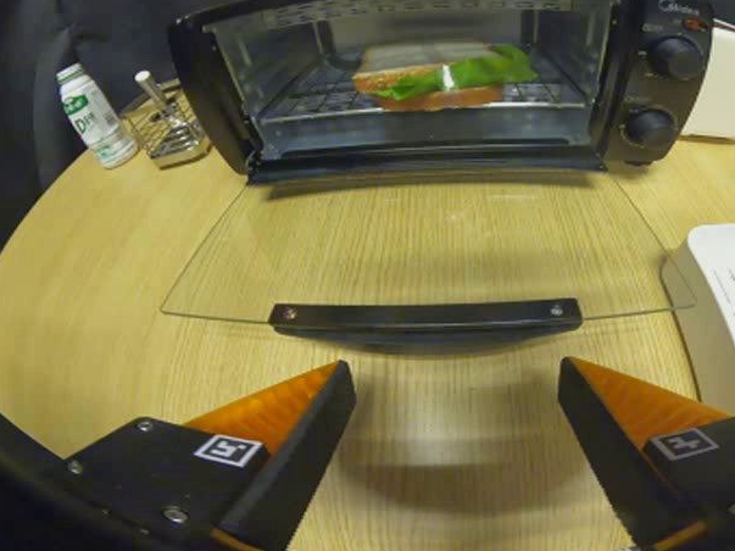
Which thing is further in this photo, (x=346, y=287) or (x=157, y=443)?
(x=346, y=287)

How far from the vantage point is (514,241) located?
260mm

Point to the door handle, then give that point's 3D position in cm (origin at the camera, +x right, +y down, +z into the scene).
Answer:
[426,317], at (3.0, 2.5, 20.5)

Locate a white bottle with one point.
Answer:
[95,116]

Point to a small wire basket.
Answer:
(166, 127)

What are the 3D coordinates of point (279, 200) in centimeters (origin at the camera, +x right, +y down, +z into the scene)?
(-7.8, -7.2, 33.8)

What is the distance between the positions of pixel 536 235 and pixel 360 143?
0.16 metres

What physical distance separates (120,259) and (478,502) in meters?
0.39

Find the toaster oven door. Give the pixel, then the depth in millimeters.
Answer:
[419,249], 276 millimeters

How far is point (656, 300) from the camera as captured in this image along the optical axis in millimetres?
206

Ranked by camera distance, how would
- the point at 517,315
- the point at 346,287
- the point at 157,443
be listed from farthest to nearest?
the point at 346,287
the point at 517,315
the point at 157,443

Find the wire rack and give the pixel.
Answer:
(310, 99)

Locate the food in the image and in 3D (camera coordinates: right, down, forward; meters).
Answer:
(444,78), at (0.048, -0.156, 0.241)

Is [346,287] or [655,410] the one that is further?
[346,287]

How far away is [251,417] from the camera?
118mm

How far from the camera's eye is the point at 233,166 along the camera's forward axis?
1.043 ft

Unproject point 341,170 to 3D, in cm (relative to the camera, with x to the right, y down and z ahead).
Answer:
(-2.2, -9.2, 29.8)

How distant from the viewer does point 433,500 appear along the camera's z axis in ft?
0.59

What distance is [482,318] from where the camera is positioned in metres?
0.20

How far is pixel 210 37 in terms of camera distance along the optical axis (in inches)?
8.36

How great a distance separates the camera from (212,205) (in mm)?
362

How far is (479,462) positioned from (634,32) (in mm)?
299

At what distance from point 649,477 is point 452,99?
0.901 feet
